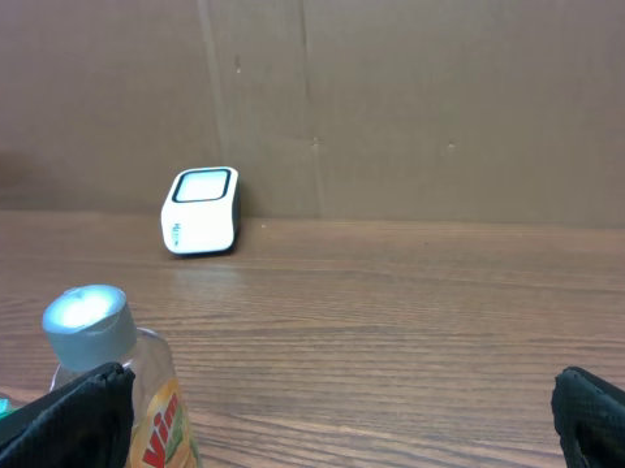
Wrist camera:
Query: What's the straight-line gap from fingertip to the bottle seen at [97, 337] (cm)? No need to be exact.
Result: around 12 cm
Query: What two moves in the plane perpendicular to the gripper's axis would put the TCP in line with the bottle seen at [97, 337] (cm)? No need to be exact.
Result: left: 10 cm, down: 4 cm
